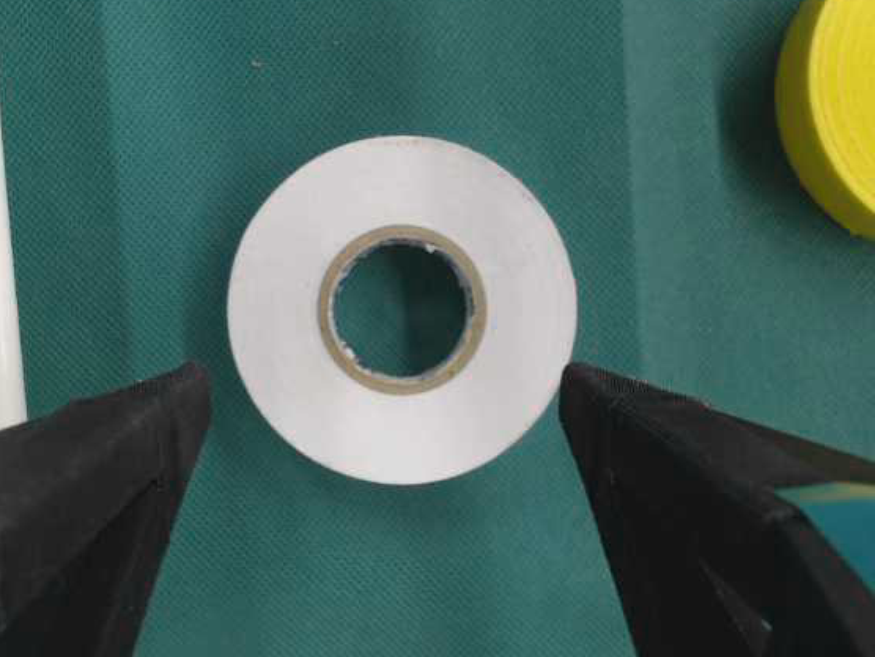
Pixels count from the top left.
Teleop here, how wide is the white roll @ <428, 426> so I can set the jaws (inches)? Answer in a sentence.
The width across the white roll @ <428, 426> works out to 3 inches.
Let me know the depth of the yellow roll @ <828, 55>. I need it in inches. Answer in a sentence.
The depth of the yellow roll @ <828, 55> is 8 inches.
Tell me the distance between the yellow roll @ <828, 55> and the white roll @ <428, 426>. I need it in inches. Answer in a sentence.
The distance separating the yellow roll @ <828, 55> and the white roll @ <428, 426> is roughly 5 inches.
